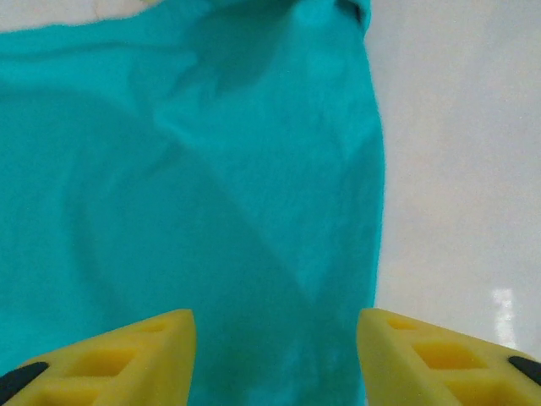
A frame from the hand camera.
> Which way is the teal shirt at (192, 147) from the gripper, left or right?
Left.
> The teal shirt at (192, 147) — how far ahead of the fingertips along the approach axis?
Approximately 83 millimetres.
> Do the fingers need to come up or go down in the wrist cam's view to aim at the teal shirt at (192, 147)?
Up.
